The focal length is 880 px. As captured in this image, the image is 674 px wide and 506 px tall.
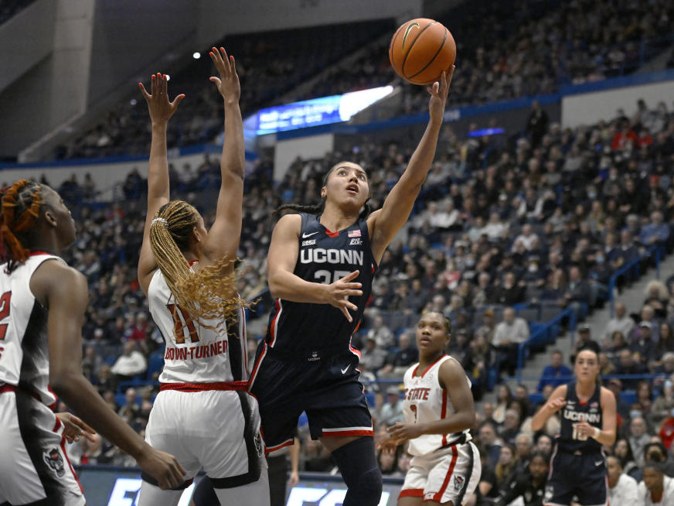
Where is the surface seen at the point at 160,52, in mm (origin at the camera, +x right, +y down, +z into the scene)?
(-6049, -6871, 30303)

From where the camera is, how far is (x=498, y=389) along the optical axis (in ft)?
37.8

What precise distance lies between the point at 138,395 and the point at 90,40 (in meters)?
16.7

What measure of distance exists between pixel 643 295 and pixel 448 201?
5150 millimetres

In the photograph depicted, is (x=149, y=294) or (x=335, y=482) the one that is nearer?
(x=149, y=294)

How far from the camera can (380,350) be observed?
14.0 metres

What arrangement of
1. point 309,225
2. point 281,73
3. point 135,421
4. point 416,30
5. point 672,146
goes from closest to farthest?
point 309,225 < point 416,30 < point 135,421 < point 672,146 < point 281,73

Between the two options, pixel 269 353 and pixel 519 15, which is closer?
pixel 269 353

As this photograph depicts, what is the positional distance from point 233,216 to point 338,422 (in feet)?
3.74

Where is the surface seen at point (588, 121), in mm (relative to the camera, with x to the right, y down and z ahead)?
(5585, -2908, 19605)

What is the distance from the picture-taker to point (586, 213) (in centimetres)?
1534

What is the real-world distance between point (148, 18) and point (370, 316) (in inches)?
736

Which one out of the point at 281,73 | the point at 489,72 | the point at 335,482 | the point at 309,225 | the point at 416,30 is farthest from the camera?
the point at 281,73

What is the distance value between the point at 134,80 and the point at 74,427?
27.1 metres

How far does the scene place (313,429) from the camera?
427 cm

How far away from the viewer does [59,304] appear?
2925 mm

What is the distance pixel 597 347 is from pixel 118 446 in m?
7.72

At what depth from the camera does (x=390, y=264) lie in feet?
55.0

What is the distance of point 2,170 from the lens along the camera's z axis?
26661 millimetres

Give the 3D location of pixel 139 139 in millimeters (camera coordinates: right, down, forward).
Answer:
(-6098, -3497, 27318)

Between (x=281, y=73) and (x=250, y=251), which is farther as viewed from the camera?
(x=281, y=73)

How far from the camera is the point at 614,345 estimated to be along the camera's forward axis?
1181cm

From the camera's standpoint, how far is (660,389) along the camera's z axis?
1060cm
